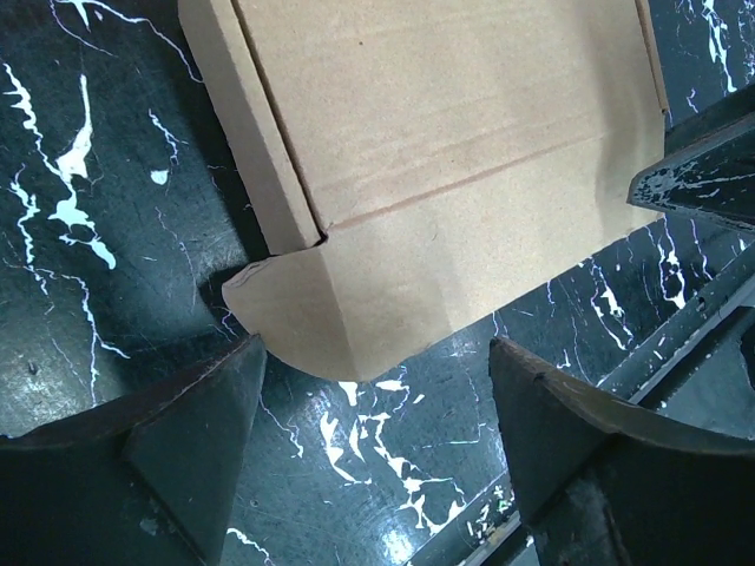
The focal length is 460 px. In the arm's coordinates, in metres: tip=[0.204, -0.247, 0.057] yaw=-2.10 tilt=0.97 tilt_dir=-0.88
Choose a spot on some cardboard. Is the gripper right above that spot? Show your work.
Cardboard: pixel (460, 142)
Going straight down, the gripper lands at: (373, 346)
Error right in the picture ≈ 0.028 m
Error up in the picture ≈ 0.069 m
Picture right, in the arm's axes = (cos(yaw), sin(yaw)) = (cos(-2.10), sin(-2.10)) = (-0.505, -0.863)
Picture up, in the arm's axes = (-sin(yaw), cos(yaw)) = (0.863, -0.505)
Move = error right × picture right + error up × picture up = 0.028 × (-0.505, -0.863) + 0.069 × (0.863, -0.505) = (0.045, -0.059) m
New position = tip + move = (0.204, -0.247) + (0.045, -0.059) = (0.249, -0.306) m
Distance to move = √(0.045² + (-0.059)²) = 0.074 m
Lined up (within 0.02 m)? 0.074 ≥ 0.02, so no
